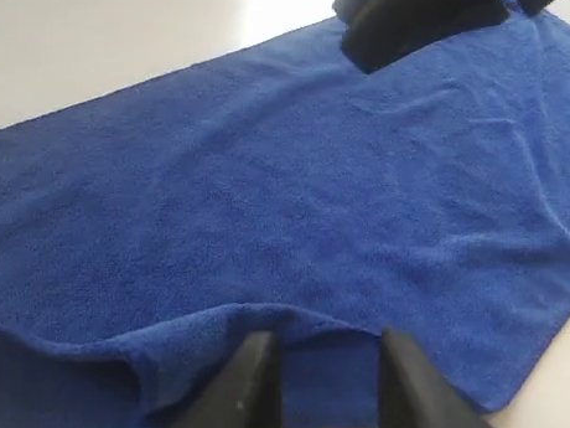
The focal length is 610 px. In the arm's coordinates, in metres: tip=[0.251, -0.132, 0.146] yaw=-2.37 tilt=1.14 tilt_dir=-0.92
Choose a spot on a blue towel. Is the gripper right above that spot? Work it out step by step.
Blue towel: at (444, 197)
Spot straight below the gripper: below the picture
Offset right in the picture ≈ 0.113 m
Offset up in the picture ≈ 0.212 m
Picture right, in the arm's axes = (cos(yaw), sin(yaw)) = (cos(-2.37), sin(-2.37)) = (-0.717, -0.697)
Picture up, in the arm's axes = (-sin(yaw), cos(yaw)) = (0.697, -0.717)
Move = offset right × picture right + offset up × picture up = 0.113 × (-0.717, -0.697) + 0.212 × (0.697, -0.717) = (0.067, -0.231) m
Target = tip + move = (0.251, -0.132) + (0.067, -0.231) = (0.318, -0.363) m
Length of the move = √(0.067² + (-0.231)²) = 0.241 m
Lined up (within 0.02 m)? 0.241 ≥ 0.02, so no
